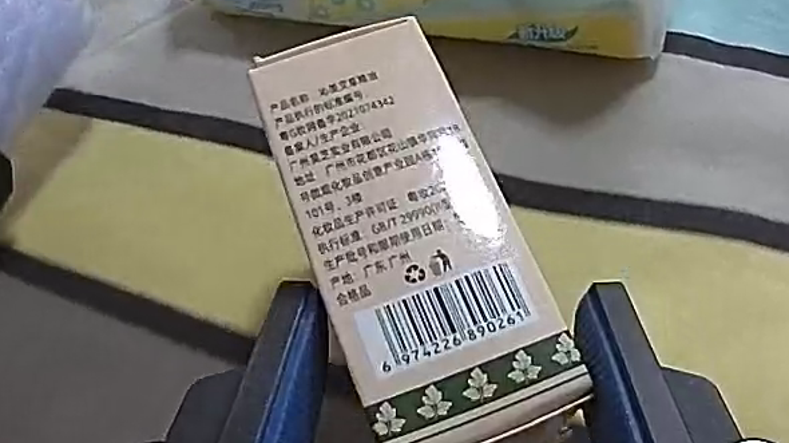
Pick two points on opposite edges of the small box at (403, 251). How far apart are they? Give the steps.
Physical span ≈ 3.0 cm
Edges: (320, 287), (506, 207)
Apparent span = √((506 - 320)² + (287 - 207)²) = 202 px
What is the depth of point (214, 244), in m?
0.183
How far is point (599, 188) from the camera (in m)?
0.177
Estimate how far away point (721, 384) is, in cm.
14.2
